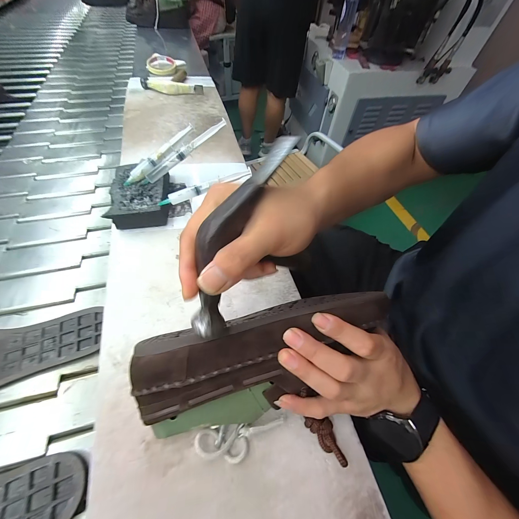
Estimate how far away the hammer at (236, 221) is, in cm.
17.2
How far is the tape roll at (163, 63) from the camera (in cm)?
80.8
